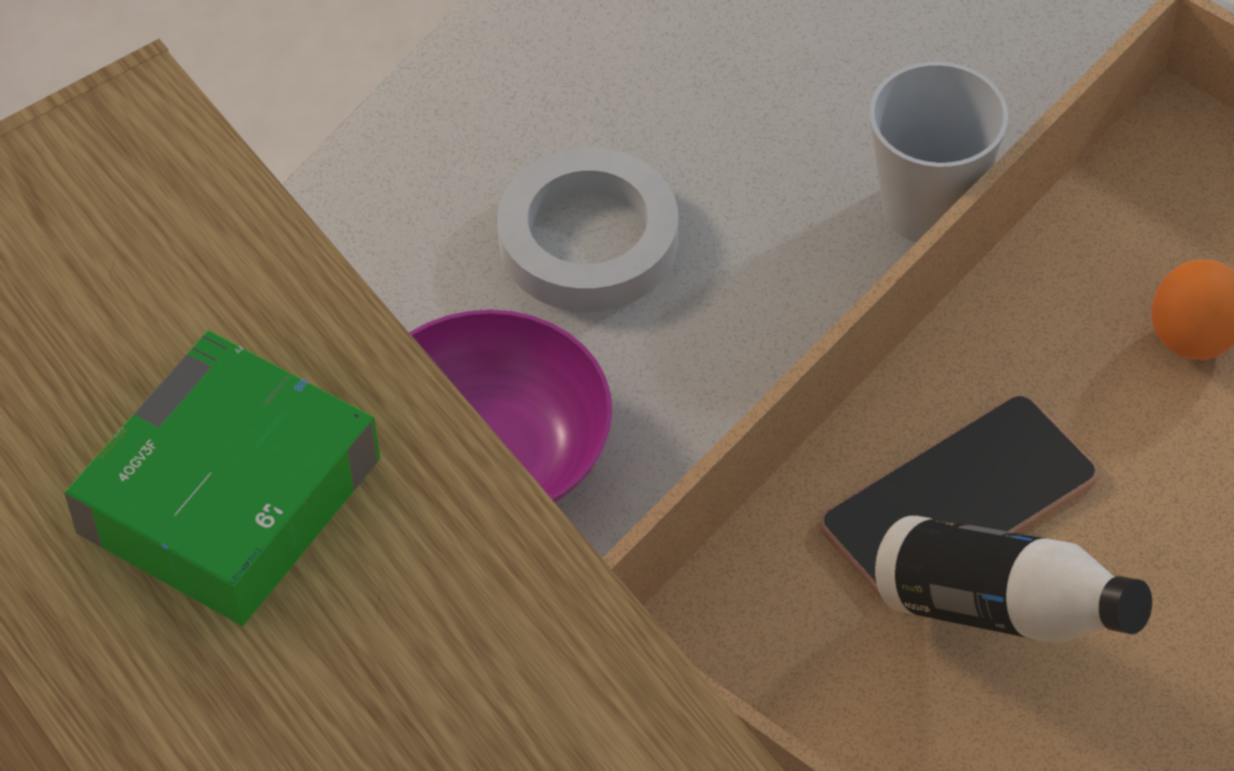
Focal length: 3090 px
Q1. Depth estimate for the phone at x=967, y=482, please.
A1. Close to 1.84 m.

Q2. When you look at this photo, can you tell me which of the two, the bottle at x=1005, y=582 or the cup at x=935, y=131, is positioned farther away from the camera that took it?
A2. Probably the cup.

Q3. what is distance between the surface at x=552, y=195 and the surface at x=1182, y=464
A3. Just about 0.43 m.

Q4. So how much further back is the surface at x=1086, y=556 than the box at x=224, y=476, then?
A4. Just about 0.64 m.

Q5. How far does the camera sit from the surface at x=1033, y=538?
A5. About 1.71 m from the camera.

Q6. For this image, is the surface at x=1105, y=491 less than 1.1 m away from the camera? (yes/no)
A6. No

